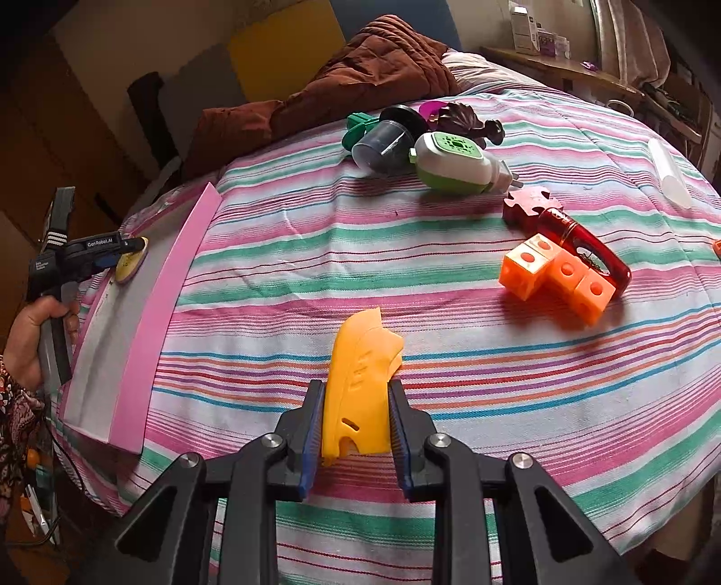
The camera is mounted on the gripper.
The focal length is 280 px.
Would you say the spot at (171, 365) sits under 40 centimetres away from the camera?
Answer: Yes.
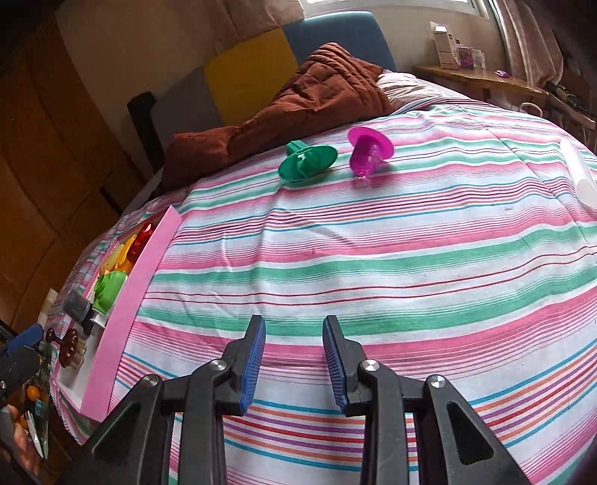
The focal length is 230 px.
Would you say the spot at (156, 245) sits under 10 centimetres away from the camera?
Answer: No.
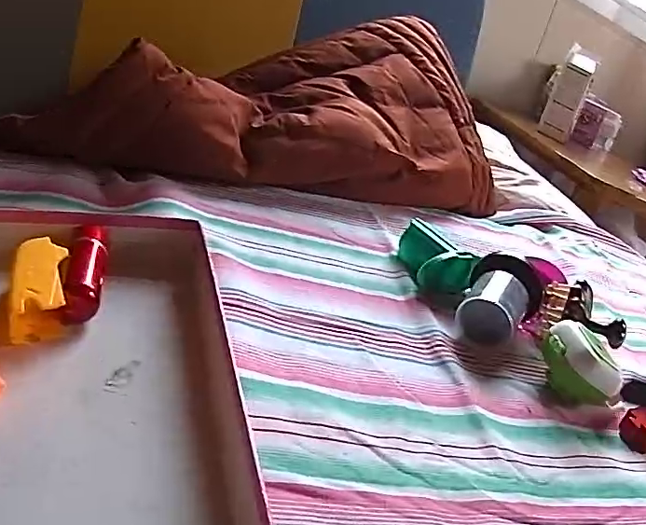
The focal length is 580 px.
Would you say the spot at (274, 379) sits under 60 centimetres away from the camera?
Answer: Yes.
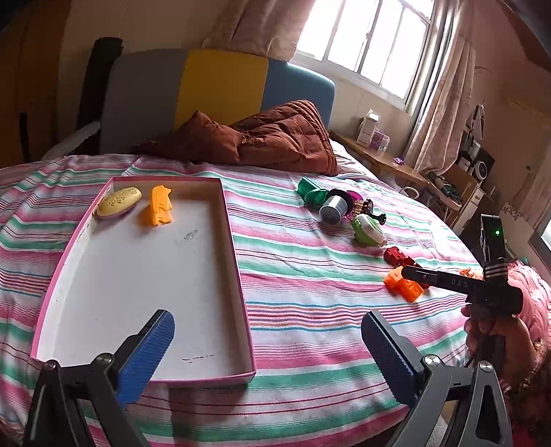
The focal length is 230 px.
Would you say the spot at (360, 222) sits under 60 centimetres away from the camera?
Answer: Yes.
